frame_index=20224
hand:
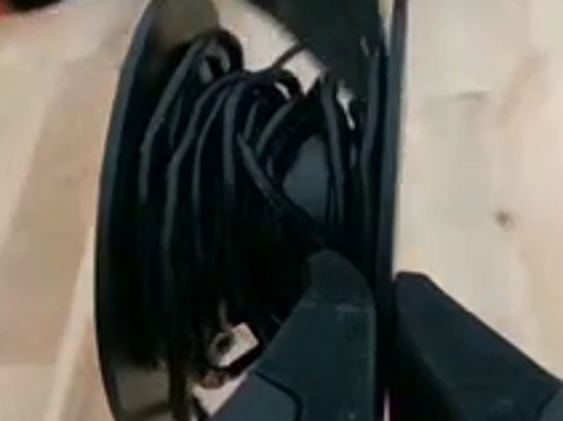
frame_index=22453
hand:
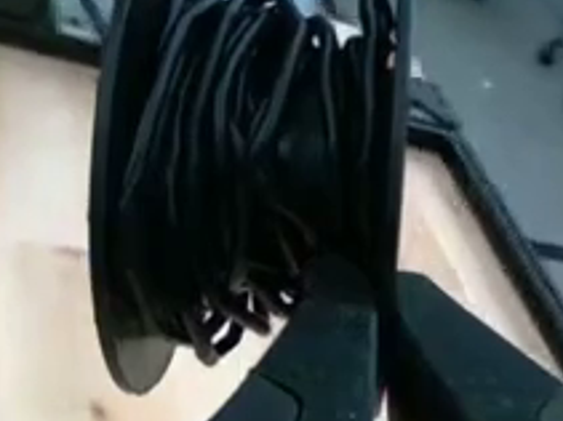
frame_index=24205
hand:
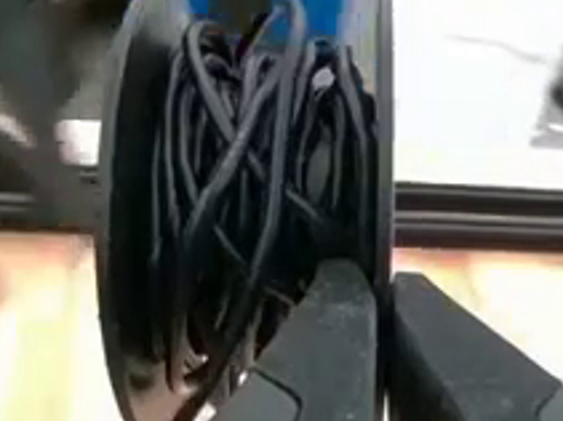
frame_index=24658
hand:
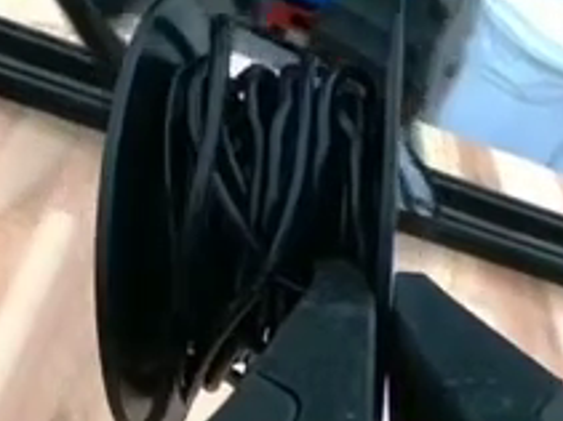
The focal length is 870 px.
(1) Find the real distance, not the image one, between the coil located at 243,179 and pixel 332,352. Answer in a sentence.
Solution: My estimate is 4.7 centimeters.
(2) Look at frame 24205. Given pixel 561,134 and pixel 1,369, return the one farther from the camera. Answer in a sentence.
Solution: Pixel 561,134 is deeper.
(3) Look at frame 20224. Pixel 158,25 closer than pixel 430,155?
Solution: yes
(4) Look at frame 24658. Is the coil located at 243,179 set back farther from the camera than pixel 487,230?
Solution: no
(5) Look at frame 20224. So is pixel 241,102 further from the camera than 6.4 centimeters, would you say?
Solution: yes
